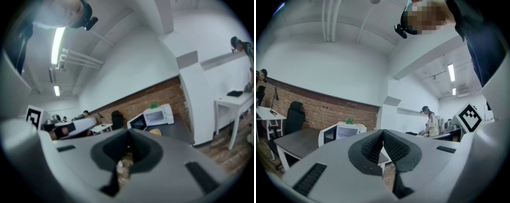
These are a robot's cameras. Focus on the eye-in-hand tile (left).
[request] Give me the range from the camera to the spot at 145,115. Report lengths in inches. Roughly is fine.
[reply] Approx. 36 in.
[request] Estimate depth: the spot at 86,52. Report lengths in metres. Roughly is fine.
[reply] Approx. 1.46 m.
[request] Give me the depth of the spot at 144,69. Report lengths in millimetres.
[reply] Approx. 1073 mm.
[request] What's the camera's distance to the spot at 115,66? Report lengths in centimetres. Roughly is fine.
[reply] Approx. 148 cm.
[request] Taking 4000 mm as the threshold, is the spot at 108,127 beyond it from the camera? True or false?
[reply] False.
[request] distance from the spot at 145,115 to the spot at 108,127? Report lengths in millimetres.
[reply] Approx. 1363 mm.
